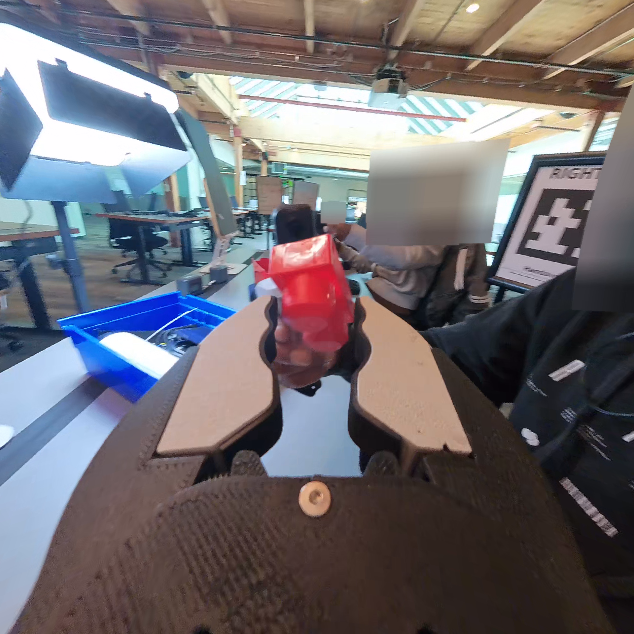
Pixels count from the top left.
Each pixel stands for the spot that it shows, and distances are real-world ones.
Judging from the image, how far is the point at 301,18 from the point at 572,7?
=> Around 11 feet.
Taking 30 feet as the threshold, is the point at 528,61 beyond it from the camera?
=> No.
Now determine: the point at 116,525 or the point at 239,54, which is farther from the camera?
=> The point at 239,54 is further.
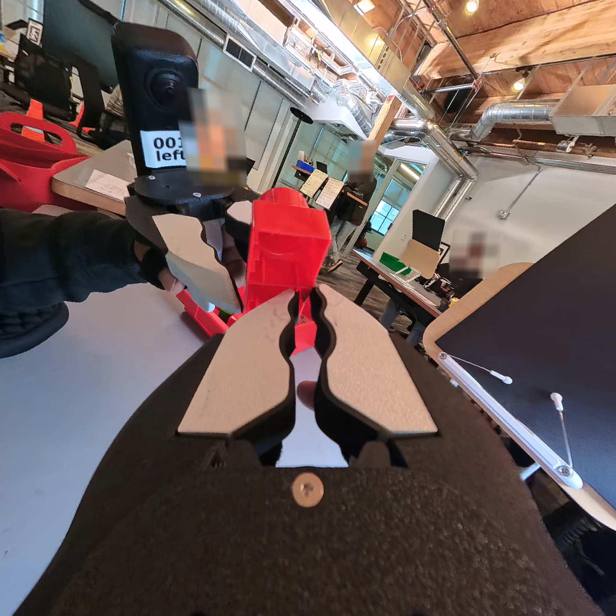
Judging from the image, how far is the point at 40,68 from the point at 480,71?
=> Around 17 feet.
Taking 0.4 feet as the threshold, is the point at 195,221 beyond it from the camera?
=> Yes.
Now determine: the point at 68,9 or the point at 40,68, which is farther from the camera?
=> The point at 68,9 is further.
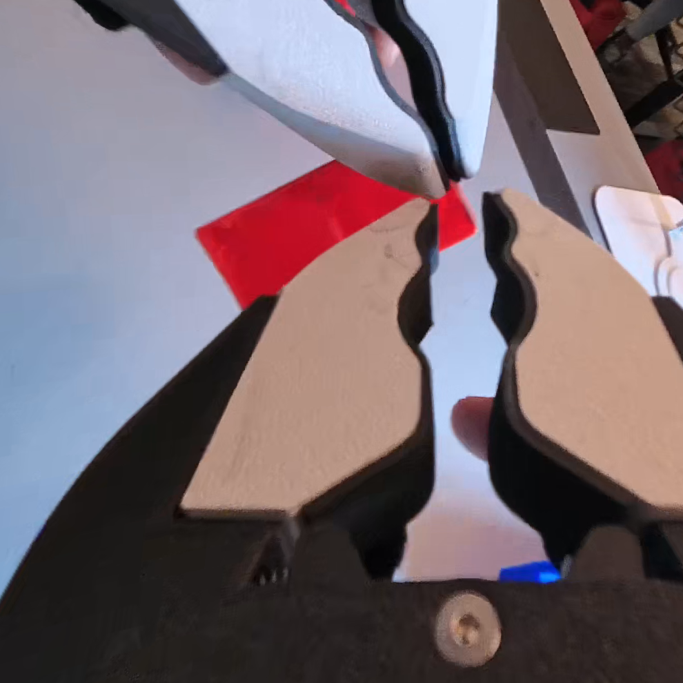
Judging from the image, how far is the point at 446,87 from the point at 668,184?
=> Around 6 feet.
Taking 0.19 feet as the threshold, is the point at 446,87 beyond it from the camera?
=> Yes.
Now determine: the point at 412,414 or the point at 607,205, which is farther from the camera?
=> The point at 607,205 is further.
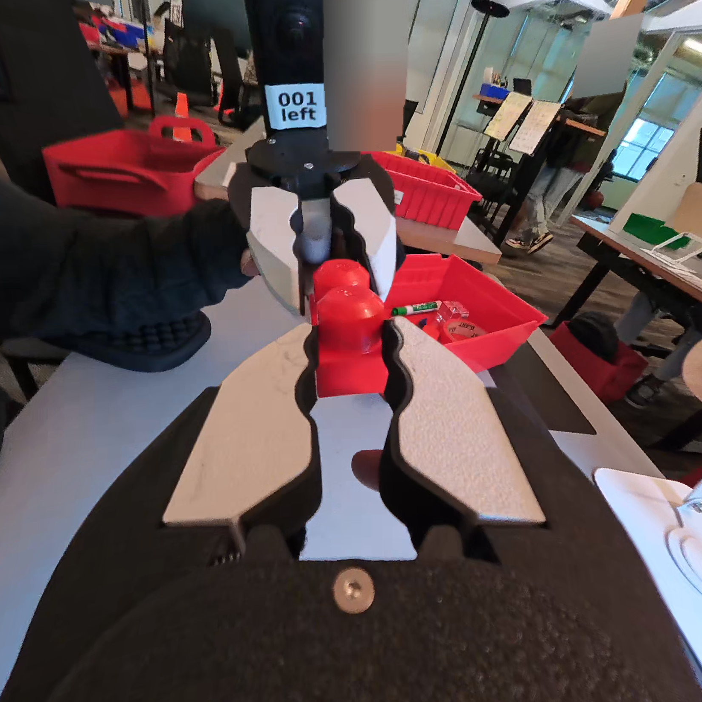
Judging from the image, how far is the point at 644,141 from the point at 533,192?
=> Around 9 feet.
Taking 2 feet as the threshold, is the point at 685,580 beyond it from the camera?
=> No.
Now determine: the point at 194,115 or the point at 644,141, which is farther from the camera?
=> The point at 644,141 is further.
